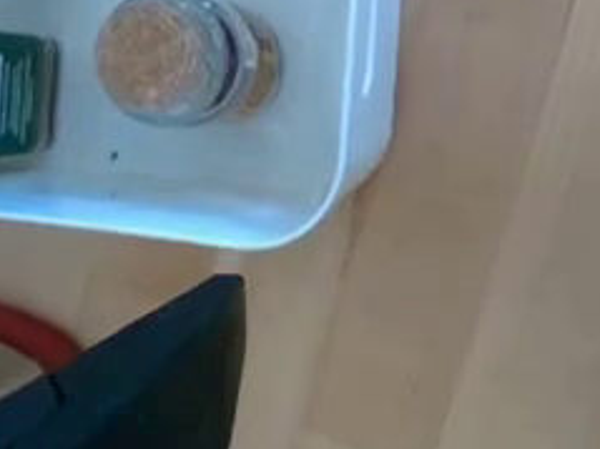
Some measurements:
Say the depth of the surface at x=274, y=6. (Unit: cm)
Around 27.7 centimetres.
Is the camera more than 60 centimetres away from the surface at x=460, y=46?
no
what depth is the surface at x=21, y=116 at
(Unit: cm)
Around 28.7 centimetres.
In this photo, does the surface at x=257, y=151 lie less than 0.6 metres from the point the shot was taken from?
yes
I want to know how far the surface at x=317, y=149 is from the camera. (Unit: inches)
Somewhere near 10.9 inches.
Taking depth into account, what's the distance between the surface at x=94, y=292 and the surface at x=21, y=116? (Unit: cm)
My estimate is 7.1 centimetres.
